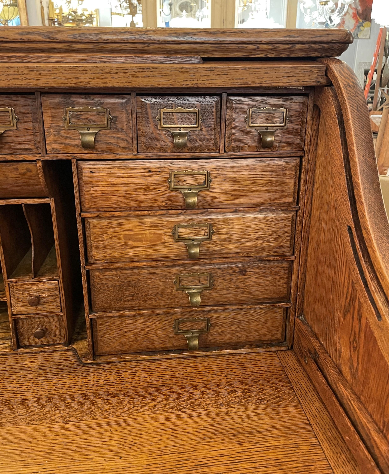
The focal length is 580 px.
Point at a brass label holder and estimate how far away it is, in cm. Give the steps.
Position in the image: (86, 127)
Endpoints: (62, 119), (110, 129)
Size in the image = √((110 − 62)² + (129 − 119)²) = 49 px
Actual size ≈ 6.8 cm
Distance = focal length × actual size / size in the image = 580 × 6.8 / 49 = 80.5 cm
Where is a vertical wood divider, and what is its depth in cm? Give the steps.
Position in the image: (83, 256)
Endpoints: (73, 159), (91, 359)
Size in the image = √((91 − 73)² + (359 − 159)²) = 201 px
Actual size ≈ 29.6 cm
Distance = focal length × actual size / size in the image = 580 × 29.6 / 201 = 85.4 cm
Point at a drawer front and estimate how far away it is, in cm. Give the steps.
Position in the image: (159, 192)
Endpoints: (80, 186), (298, 180)
Size in the image = √((298 − 80)² + (186 − 180)²) = 218 px
Actual size ≈ 32.0 cm
Distance = focal length × actual size / size in the image = 580 × 32.0 / 218 = 85.1 cm
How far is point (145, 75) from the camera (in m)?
0.777
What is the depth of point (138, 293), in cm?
89.5
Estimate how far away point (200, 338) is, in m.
0.935
